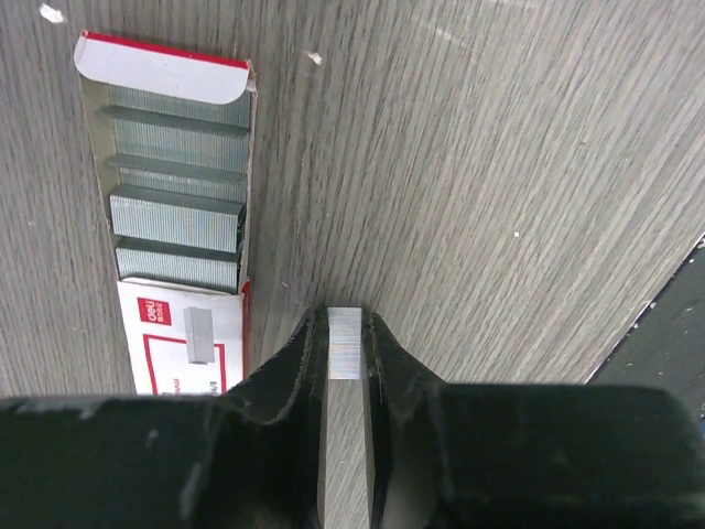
the spot at (407, 160) camera distance: 0.120 m
closer to camera (the spot at (639, 192) vs the spot at (607, 346)): the spot at (639, 192)
the spot at (432, 266) behind the spot at (250, 150) (depth): 0.028 m
the spot at (541, 118) z-depth: 0.114 m
